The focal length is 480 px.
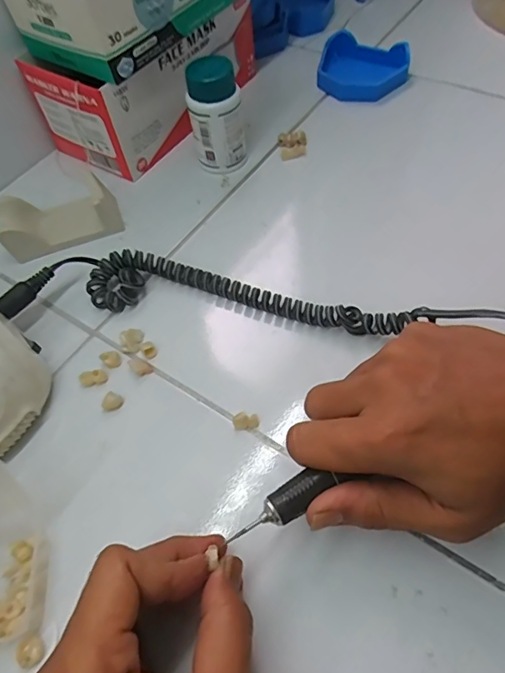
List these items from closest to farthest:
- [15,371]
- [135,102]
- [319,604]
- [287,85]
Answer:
[319,604]
[15,371]
[135,102]
[287,85]

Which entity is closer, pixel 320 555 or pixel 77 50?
pixel 320 555

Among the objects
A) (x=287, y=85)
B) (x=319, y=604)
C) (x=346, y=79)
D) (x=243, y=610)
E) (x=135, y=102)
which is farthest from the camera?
(x=287, y=85)

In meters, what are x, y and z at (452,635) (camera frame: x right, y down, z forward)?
(0.096, 0.144, 0.228)

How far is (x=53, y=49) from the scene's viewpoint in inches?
14.63

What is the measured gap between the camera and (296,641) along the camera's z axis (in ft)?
0.762

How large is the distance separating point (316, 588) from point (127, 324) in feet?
0.697

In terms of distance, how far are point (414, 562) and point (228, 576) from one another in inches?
3.85

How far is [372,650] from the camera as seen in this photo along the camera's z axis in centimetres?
22.8

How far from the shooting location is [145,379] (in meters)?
0.318

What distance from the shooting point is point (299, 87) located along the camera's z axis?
508mm

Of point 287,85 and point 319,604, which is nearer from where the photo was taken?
point 319,604

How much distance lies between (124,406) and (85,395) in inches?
1.11

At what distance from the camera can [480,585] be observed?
0.239 metres

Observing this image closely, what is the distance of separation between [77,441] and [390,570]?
0.196m

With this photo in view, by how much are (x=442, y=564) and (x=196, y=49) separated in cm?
43.5

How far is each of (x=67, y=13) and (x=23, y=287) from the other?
0.636 feet

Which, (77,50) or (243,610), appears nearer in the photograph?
(243,610)

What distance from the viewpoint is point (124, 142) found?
0.401 meters

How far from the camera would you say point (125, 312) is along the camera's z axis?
13.88 inches

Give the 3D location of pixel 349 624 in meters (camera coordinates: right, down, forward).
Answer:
(0.048, 0.142, 0.235)

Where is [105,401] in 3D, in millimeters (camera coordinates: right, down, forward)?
(-95, 42, 307)

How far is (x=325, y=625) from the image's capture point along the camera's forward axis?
23.5 cm
